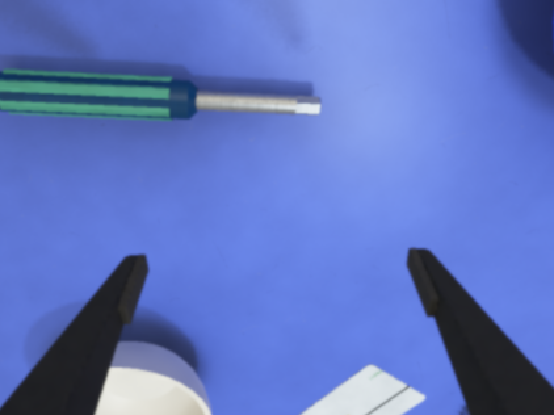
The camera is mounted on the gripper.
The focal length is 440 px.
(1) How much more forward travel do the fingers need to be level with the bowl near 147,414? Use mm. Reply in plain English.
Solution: In the pointing direction, the distance still to close between the jaws and the bowl near 147,414 is 71 mm.
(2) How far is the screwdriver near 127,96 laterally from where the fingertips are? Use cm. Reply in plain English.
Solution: Measured left/right from the fingertips, the screwdriver near 127,96 sits 5.5 cm left.
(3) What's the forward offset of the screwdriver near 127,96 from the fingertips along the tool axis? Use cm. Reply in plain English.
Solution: The axial distance from the jaws to the screwdriver near 127,96 is 6.6 cm.
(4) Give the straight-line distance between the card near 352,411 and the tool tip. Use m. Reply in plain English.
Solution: The gap from the gripper tips to the card near 352,411 is around 0.225 m.
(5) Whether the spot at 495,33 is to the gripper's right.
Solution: yes
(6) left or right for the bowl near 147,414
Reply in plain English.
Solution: Relative to my fingers, the bowl near 147,414 is on my left.
